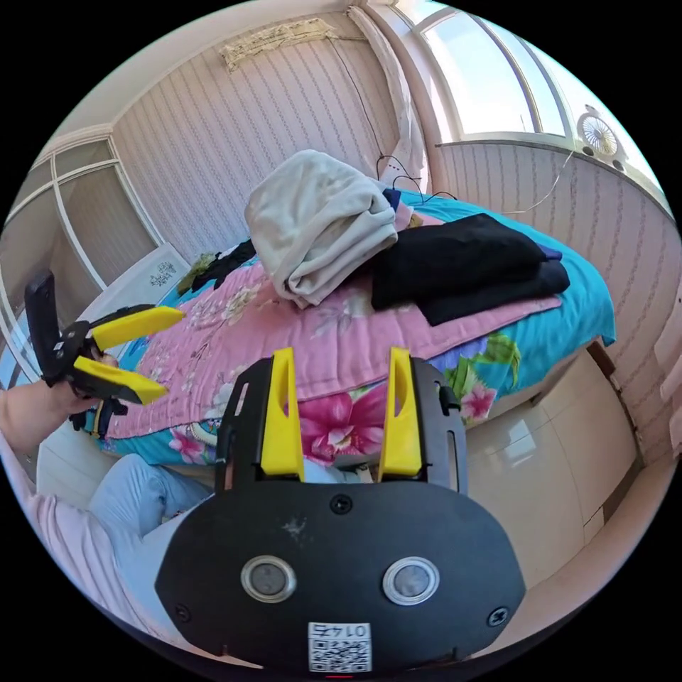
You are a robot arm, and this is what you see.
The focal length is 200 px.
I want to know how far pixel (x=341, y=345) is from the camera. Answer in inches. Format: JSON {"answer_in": 15.4}
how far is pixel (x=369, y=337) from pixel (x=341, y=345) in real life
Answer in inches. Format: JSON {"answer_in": 2.3}
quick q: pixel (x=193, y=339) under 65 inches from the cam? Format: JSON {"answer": true}
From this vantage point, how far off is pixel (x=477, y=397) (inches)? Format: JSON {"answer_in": 11.7}
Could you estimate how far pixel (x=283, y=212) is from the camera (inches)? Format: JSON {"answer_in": 16.4}
